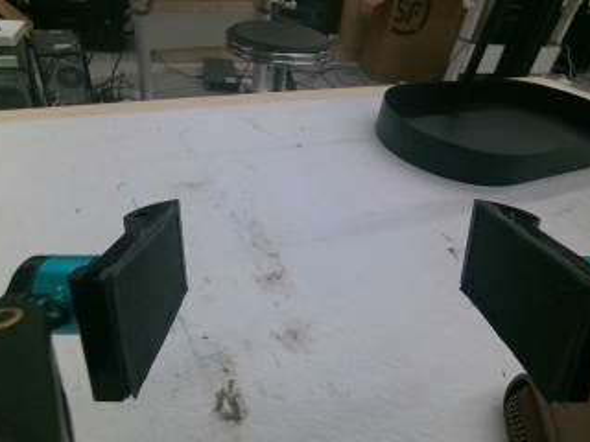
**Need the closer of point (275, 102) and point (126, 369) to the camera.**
point (126, 369)

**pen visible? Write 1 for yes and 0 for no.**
0

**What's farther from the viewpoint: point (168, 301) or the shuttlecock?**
Not in view

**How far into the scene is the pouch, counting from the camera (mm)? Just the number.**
155

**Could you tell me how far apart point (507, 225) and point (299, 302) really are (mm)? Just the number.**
131

